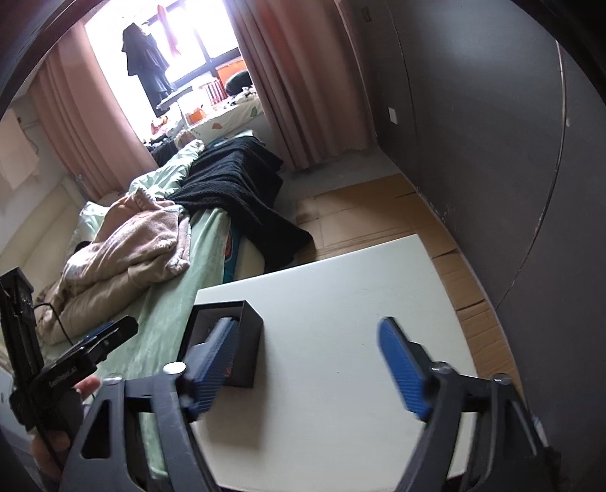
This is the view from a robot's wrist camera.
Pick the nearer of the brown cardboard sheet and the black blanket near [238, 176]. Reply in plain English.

Checking the brown cardboard sheet against the black blanket near [238, 176], the one with less depth is the black blanket.

